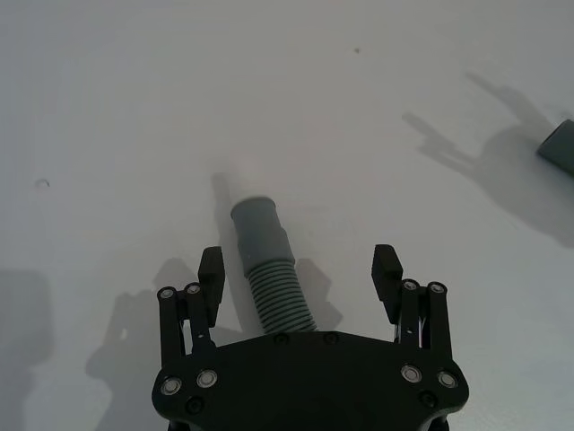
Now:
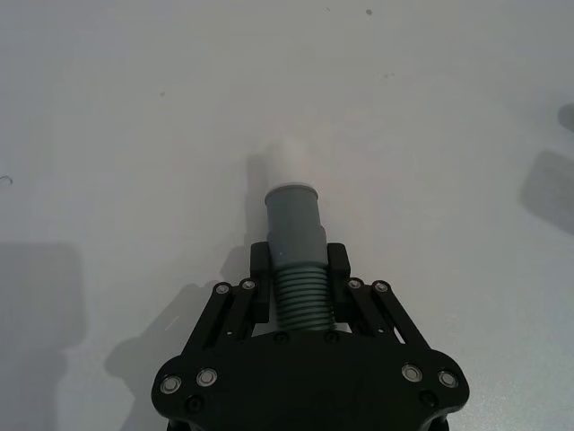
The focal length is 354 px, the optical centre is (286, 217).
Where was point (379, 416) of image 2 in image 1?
on the gripper
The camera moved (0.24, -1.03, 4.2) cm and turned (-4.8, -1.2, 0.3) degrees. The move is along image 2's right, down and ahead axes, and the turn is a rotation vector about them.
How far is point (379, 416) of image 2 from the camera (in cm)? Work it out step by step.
Same point in image 1: it moves with the camera, so can't triangulate
Depth by eye: about 8.4 cm
